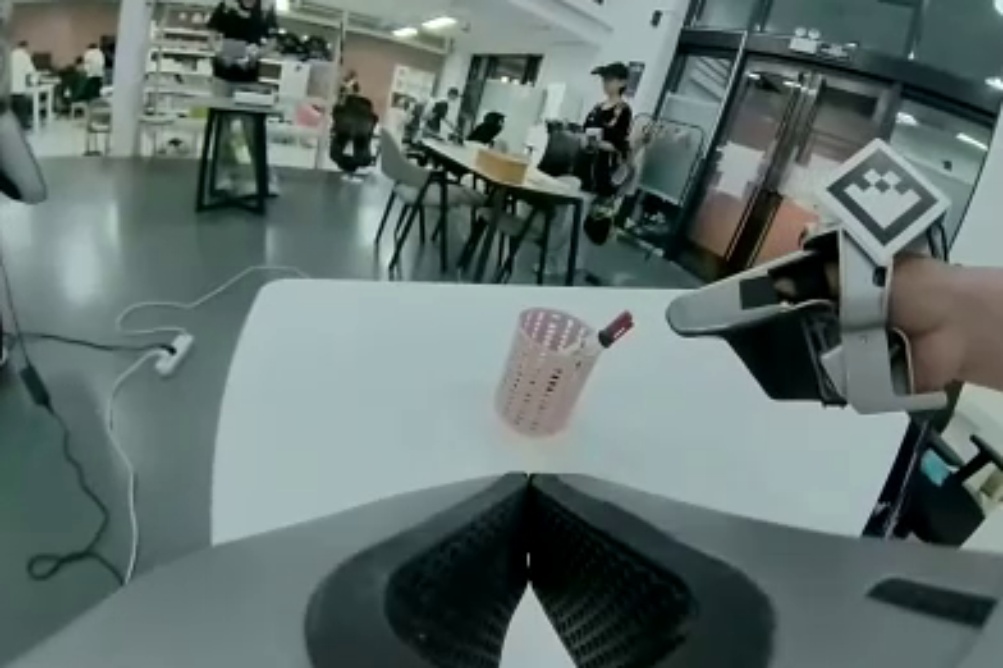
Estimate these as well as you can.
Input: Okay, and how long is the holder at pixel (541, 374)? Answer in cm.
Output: It comes to about 12.8 cm.
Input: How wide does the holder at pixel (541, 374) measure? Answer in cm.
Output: Looks like 7.1 cm.
